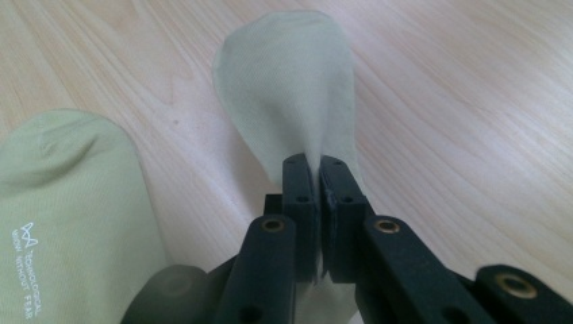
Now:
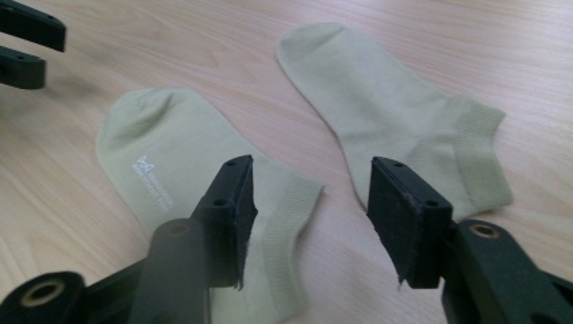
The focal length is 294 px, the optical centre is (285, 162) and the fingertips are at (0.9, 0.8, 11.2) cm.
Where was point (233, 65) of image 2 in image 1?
[190, 111]
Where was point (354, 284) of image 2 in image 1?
out of view
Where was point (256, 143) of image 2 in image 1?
[167, 242]
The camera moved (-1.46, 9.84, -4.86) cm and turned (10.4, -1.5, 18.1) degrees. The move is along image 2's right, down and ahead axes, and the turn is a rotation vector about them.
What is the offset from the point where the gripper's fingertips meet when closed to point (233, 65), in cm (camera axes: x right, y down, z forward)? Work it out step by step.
Match in image 1: (190, 111)
Lens distortion: small
Corrected for the turn = (190, 111) rotated by (-10.4, 1.5, -18.1) degrees = (196, 194)
Disparity in y = 194 - 65 = 129 px
Pixels from centre = 194 - 162 = 32 px
Depth = (focal length * move down - pixels from centre * move ahead) / disparity = (294 * 9.84 - 32 * (-4.86)) / 129 = (2892.96 - (-155.52)) / 129 = 3048.48 / 129 = 23.6 cm
Right of the camera = (x - centre x) * depth / focal length = (233 - 285) * 23.6 / 294 = -4.2 cm
Down from the camera = (y - centre y) * depth / focal length = (65 - 162) * 23.6 / 294 = -7.8 cm
Offset = (right, down, depth) - fingertips = (-4.2, -7.8, 23.6) - (0.9, 0.8, 11.2) = (-5.1, -8.6, 12.4) cm
Would closing now pinch that exact spot? no
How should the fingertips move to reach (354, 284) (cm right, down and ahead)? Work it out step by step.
Match in image 1: out of view, so can't triangulate
Depth ≈ 13.3 cm
Right of the camera = (x - centre x) * depth / focal length = (354 - 285) * 13.3 / 294 = 3.1 cm
Down from the camera = (y - centre y) * depth / focal length = (284 - 162) * 13.3 / 294 = 5.5 cm
Offset = (right, down, depth) - fingertips = (3.1, 5.5, 13.3) - (0.9, 0.8, 11.2) = (2.2, 4.7, 2.1) cm
Would closing now pinch that exact spot? no
